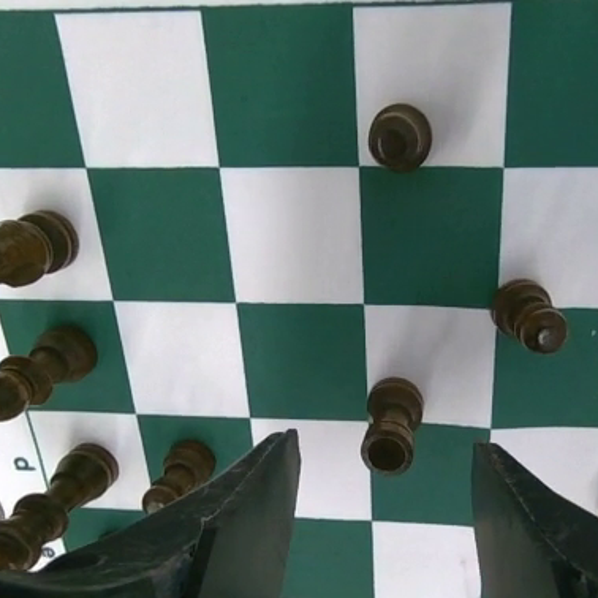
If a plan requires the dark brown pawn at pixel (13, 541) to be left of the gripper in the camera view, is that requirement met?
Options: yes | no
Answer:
yes
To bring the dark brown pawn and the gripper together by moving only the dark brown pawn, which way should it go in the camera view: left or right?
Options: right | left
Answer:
right
